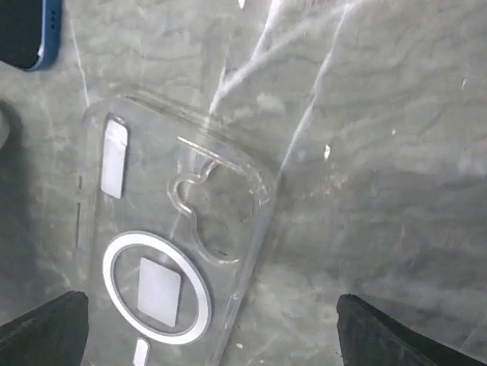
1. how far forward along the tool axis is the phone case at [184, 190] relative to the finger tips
The forward offset of the phone case at [184, 190] from the gripper's fingertips along the tool axis is 4.1 centimeters.
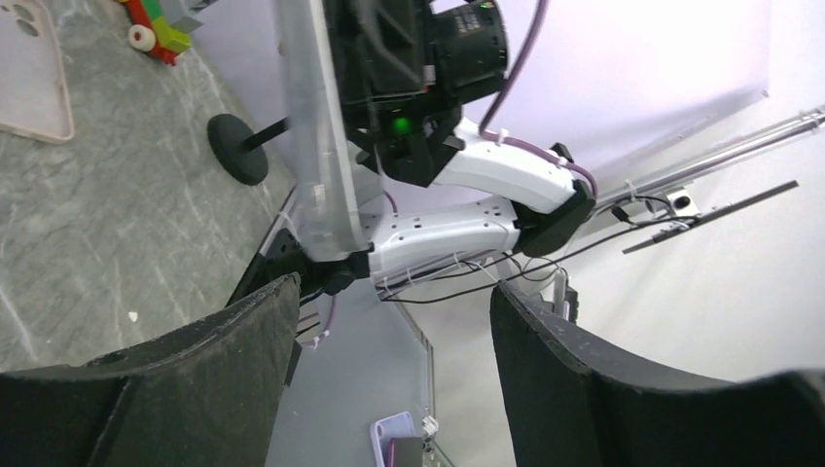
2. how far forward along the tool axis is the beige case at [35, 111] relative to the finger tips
The forward offset of the beige case at [35, 111] from the gripper's fingertips along the tool axis is 22.0 centimeters.
